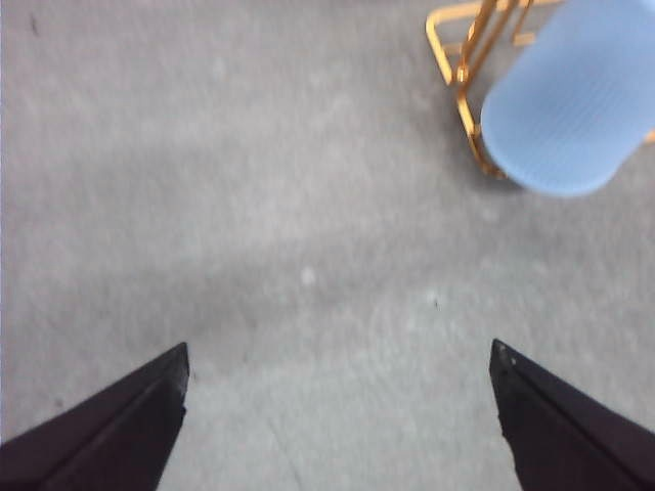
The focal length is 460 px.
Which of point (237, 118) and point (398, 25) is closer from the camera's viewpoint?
point (237, 118)

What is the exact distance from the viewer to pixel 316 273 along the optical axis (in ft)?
0.944

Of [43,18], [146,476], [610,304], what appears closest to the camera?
[146,476]

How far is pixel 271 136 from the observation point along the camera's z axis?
0.312m

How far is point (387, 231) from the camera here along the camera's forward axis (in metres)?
0.299

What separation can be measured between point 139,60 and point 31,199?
0.117m

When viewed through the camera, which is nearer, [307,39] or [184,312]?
[184,312]

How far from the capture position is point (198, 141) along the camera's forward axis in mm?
308

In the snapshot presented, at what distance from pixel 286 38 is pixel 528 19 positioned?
0.602ft

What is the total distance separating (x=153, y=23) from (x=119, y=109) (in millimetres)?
73

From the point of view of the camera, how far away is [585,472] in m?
0.085

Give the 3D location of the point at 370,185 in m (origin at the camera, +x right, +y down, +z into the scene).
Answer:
(0.020, -0.039, 0.307)

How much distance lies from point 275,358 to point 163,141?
0.159 metres

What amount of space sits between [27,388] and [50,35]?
23.6 centimetres

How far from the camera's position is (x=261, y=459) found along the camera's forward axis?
0.839 ft

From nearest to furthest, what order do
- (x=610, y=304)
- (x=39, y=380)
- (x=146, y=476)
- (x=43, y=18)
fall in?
(x=146, y=476) < (x=39, y=380) < (x=610, y=304) < (x=43, y=18)

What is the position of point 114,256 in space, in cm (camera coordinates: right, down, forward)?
(-13.7, 0.7, 28.2)

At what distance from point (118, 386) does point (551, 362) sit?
0.255 meters

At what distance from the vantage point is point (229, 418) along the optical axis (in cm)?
26.1

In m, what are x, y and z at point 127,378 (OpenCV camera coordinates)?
(-0.048, 0.030, 0.105)

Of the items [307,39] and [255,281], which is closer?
[255,281]

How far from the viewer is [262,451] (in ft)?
0.843

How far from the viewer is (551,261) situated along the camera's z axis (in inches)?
11.84
